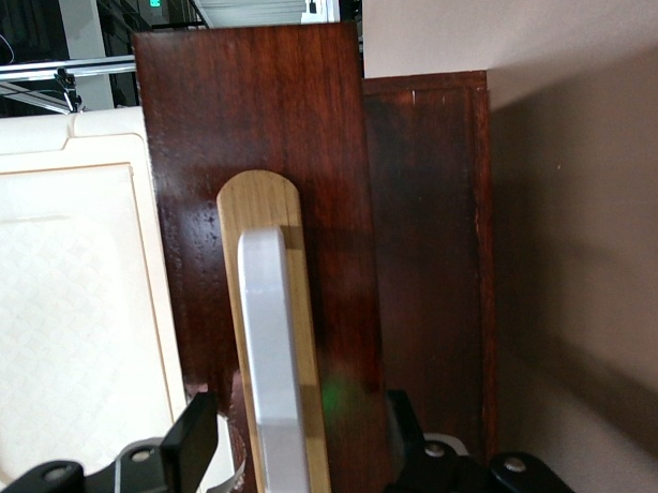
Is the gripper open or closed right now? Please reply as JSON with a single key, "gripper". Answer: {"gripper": "open"}
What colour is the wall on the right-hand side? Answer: Beige-brown
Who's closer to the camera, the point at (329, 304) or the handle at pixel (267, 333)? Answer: The handle at pixel (267, 333)
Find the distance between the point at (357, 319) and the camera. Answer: About 165 mm
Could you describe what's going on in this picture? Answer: A gripper's black fingers reach in from the bottom edge towards a dark, glossy wooden panel with a pale handle on a light wood backing. A cream panel with a textured surface stands to the left, and a plain wall is on the right. Metal framing and equipment can be seen in the background at the top left.
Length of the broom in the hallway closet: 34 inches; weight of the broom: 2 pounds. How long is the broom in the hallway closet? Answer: 34 inches
